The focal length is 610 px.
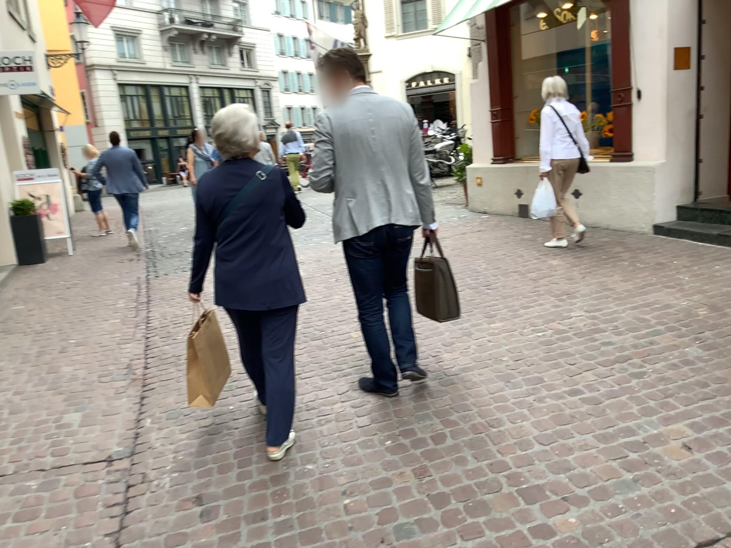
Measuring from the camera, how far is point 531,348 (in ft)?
11.9

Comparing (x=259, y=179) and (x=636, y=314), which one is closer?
(x=259, y=179)

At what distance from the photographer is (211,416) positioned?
3354 millimetres

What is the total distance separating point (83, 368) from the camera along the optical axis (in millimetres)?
4281

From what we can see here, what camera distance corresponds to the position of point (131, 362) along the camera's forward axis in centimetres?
432

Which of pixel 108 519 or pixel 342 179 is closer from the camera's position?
pixel 108 519

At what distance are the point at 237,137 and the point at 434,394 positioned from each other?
1660mm

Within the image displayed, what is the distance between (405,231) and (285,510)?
142cm

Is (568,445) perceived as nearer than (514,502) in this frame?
No

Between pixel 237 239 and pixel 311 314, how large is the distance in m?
2.28

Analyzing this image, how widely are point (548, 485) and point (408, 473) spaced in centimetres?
56

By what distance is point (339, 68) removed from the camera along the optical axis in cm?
288

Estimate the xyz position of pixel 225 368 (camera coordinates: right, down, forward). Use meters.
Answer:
(-0.68, 0.48, 3.11)

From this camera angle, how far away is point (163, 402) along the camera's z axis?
3.62 m

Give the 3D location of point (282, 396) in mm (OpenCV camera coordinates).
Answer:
(-366, 586, 2902)

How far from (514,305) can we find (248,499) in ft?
8.38

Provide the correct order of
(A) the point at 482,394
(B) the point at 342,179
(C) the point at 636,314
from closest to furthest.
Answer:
1. (B) the point at 342,179
2. (A) the point at 482,394
3. (C) the point at 636,314

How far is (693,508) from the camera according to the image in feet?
6.93

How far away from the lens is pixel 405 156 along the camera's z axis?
9.75 feet

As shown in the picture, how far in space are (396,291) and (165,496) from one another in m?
1.47

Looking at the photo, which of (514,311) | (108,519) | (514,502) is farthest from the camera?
(514,311)

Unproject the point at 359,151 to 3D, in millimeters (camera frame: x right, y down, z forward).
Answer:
(3, -579, 2852)

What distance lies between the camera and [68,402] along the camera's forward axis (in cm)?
373
